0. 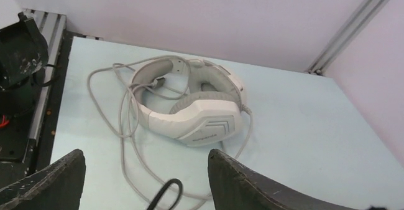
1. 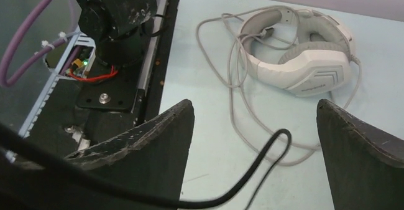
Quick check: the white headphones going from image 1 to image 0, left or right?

left

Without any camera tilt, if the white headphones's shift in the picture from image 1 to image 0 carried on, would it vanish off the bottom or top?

bottom

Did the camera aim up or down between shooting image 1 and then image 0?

up

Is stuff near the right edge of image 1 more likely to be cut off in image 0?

no

